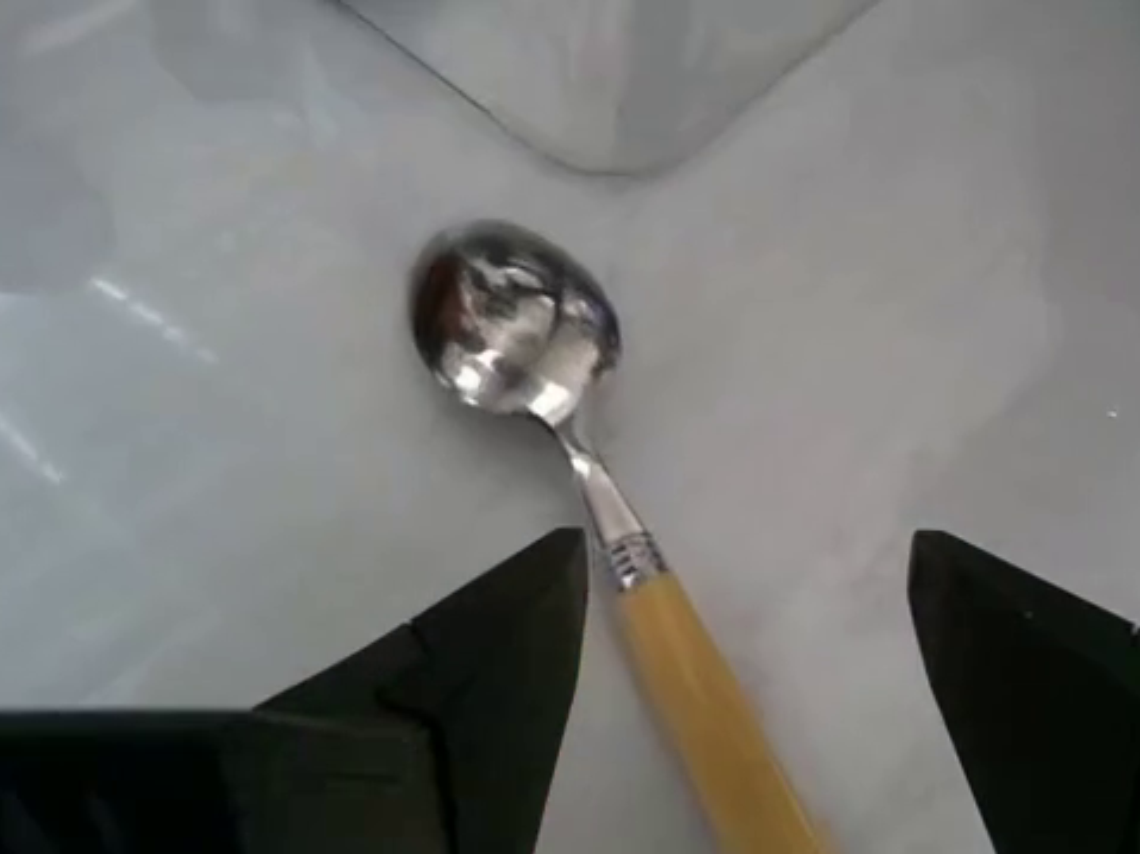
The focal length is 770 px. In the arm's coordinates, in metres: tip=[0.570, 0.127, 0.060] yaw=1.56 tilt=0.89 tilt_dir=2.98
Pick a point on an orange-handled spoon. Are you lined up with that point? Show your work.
Orange-handled spoon: at (624, 548)
Going straight down, the gripper lands at: (688, 642)
Error right in the picture ~ -0.013 m
Error up in the picture ~ 0.018 m
Picture right, in the arm's axes = (cos(yaw), sin(yaw)) = (cos(1.56), sin(1.56)) = (0.011, 1.000)
Picture up, in the arm's axes = (-sin(yaw), cos(yaw)) = (-1.000, 0.011)
Move = error right * picture right + error up * picture up = -0.013 * (0.011, 1.000) + 0.018 * (-1.000, 0.011) = (-0.018, -0.013) m
Target = tip + move = (0.570, 0.127) + (-0.018, -0.013) = (0.552, 0.114) m
Distance to move = sqrt((-0.018)**2 + (-0.013)**2) = 0.022 m
Lined up (within 0.02 m)? 0.022 >= 0.02, so no
